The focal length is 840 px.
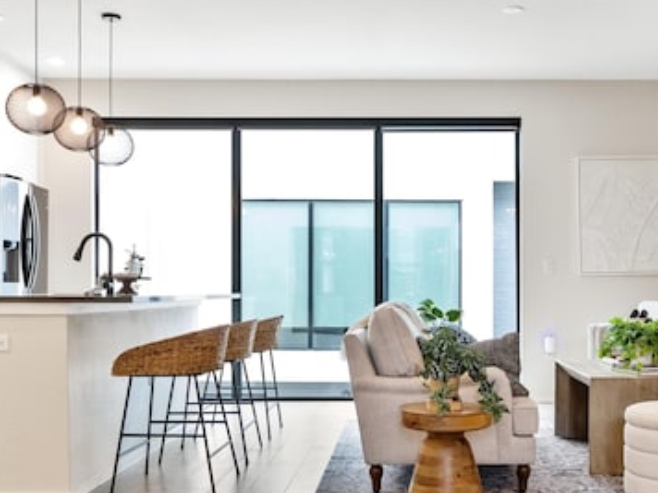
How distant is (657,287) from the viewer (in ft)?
23.1

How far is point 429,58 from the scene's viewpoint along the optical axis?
6538 millimetres

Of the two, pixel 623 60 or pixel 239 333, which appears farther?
pixel 623 60

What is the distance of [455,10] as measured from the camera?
17.6ft

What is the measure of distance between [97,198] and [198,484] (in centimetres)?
402

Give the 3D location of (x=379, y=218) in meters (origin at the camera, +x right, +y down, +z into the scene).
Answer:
(0.46, -0.25, 7.48)

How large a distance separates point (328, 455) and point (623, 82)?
4.32m

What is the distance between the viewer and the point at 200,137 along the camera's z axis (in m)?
7.73

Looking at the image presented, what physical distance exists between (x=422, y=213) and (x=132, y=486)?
4007 mm

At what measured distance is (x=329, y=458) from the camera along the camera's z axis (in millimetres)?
4870

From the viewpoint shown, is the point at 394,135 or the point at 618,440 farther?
the point at 394,135

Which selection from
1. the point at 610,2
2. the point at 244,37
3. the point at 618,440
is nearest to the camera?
the point at 618,440

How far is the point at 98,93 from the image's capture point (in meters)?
7.63

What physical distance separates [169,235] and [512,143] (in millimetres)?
3211

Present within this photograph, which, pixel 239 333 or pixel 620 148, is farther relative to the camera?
pixel 620 148

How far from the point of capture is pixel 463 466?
3.45 m

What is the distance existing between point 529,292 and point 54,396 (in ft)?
14.3

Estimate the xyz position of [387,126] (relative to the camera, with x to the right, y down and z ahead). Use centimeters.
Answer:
(52, -106, 742)

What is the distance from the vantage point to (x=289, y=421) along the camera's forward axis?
20.8 feet

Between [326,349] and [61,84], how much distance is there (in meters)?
3.25

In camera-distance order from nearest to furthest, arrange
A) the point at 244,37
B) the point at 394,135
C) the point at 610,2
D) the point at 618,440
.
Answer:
the point at 618,440 → the point at 610,2 → the point at 244,37 → the point at 394,135

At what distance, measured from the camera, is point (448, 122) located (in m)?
7.31

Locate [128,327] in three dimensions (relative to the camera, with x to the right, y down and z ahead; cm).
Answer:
(-112, 46, 489)
